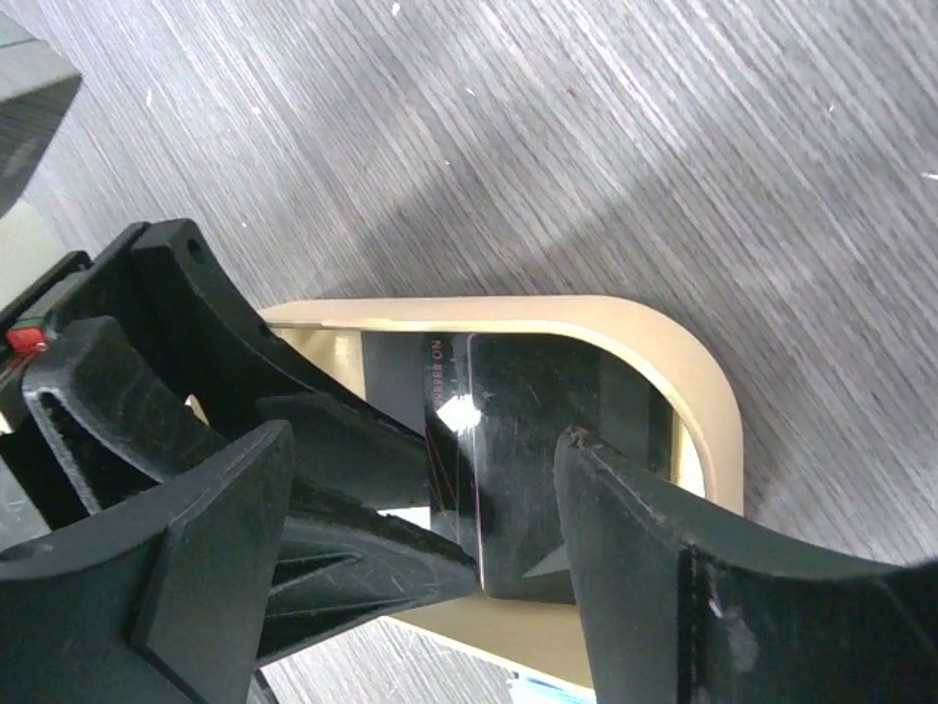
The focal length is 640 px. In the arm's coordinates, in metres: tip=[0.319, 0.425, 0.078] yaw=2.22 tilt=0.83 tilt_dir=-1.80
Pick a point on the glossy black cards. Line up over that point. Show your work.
Glossy black cards: at (522, 440)
Where the gripper would land: (491, 397)
Gap right in the picture ≈ 0.009 m
Gap up in the picture ≈ -0.012 m
Picture right, in the arm's axes = (cos(yaw), sin(yaw)) = (cos(2.22), sin(2.22)) = (-0.605, 0.797)
Picture up, in the arm's axes = (-sin(yaw), cos(yaw)) = (-0.797, -0.605)
Move = gap right × picture right + gap up × picture up = 0.009 × (-0.605, 0.797) + (-0.012) × (-0.797, -0.605) = (0.004, 0.014) m
New position = tip + move = (0.319, 0.425) + (0.004, 0.014) = (0.323, 0.439) m
Length of the move = √(0.004² + 0.014²) = 0.015 m
Lined up already (within 0.02 m)? 0.015 < 0.02, so yes
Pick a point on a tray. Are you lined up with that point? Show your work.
Tray: at (705, 396)
Where the gripper would land: (491, 397)
Gap right in the picture ≈ 0.055 m
Gap up in the picture ≈ 0.011 m
Picture right, in the arm's axes = (cos(yaw), sin(yaw)) = (cos(2.22), sin(2.22)) = (-0.605, 0.797)
Picture up, in the arm's axes = (-sin(yaw), cos(yaw)) = (-0.797, -0.605)
Move = gap right × picture right + gap up × picture up = 0.055 × (-0.605, 0.797) + 0.011 × (-0.797, -0.605) = (-0.042, 0.037) m
New position = tip + move = (0.319, 0.425) + (-0.042, 0.037) = (0.277, 0.462) m
Length of the move = √((-0.042)² + 0.037²) = 0.056 m
Lined up (within 0.02 m)? 0.056 ≥ 0.02, so no
